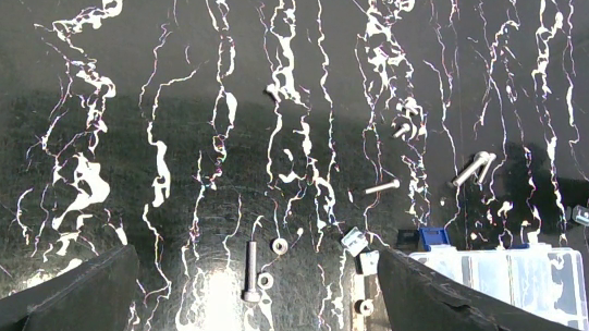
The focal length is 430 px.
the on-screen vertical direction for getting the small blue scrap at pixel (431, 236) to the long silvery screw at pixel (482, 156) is up
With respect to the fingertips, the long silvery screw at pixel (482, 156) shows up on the right side of the frame.
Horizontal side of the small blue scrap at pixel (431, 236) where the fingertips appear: left
